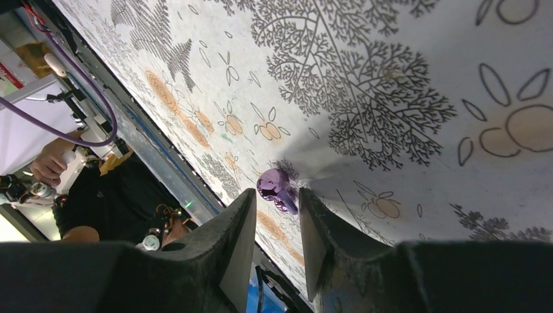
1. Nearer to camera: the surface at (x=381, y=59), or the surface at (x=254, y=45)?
the surface at (x=381, y=59)
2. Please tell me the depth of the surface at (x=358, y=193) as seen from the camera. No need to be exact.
~12 centimeters
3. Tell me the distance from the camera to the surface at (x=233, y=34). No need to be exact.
~11 centimeters
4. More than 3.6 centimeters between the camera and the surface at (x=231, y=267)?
yes
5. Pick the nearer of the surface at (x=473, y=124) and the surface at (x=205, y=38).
the surface at (x=473, y=124)
